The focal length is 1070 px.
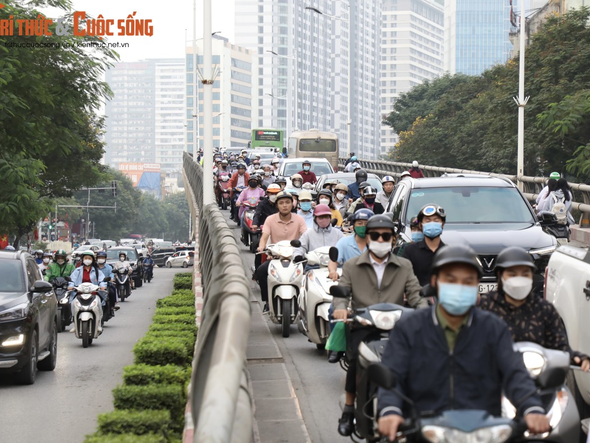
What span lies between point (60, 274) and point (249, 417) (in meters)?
20.7

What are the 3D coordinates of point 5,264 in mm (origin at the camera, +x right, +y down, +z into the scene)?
(-3922, 581, 14469)

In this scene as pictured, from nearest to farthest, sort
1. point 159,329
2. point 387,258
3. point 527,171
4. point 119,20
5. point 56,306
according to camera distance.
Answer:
point 387,258 → point 159,329 → point 56,306 → point 119,20 → point 527,171

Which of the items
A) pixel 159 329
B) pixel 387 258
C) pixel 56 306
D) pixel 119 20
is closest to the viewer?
pixel 387 258

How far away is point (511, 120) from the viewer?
49.7 m

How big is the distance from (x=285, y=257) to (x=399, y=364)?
29.6 ft

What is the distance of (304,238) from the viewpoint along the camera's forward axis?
12.9 meters

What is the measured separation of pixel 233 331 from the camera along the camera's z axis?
4.79 meters

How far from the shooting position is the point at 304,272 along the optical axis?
12.6 meters

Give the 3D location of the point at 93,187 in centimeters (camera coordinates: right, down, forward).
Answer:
(-1206, -204, 6389)

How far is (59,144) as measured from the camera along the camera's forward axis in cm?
2990

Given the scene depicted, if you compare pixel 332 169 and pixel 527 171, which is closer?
pixel 332 169

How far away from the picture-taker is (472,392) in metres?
4.46

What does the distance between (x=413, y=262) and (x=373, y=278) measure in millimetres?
1803

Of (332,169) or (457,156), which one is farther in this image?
(457,156)

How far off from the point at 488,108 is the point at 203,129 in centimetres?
3241

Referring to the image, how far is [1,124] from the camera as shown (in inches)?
997

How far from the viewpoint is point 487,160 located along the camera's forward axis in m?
58.6

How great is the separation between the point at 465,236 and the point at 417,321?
8255mm

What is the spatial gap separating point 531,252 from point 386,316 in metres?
6.48

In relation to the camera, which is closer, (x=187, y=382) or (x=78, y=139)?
(x=187, y=382)

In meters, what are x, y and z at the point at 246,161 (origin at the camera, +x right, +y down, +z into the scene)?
(-2.01, -2.51, 44.60)

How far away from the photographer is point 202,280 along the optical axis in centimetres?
1573
